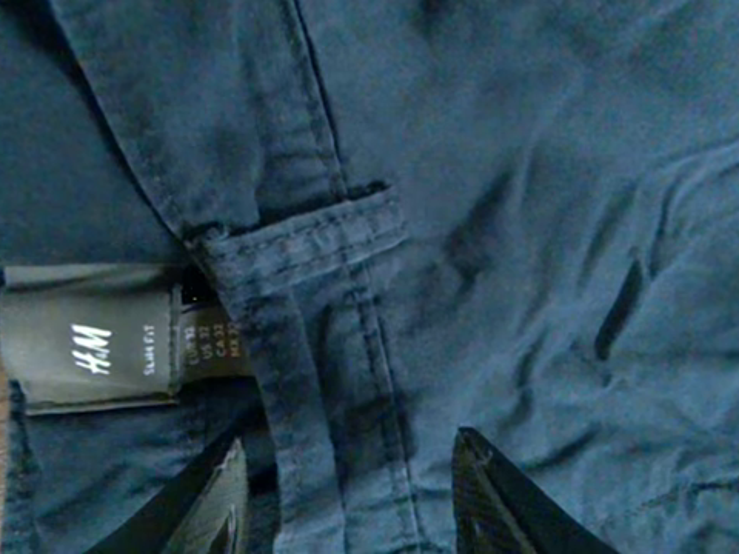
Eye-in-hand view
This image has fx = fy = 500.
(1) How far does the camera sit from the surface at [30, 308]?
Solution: 0.089m
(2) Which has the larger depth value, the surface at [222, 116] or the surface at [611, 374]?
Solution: The surface at [611, 374]
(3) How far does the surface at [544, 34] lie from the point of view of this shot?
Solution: 0.126m
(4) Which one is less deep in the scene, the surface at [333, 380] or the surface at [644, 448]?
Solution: The surface at [333, 380]
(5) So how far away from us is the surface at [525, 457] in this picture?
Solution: 0.131m
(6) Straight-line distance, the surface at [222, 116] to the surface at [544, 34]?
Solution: 0.083m
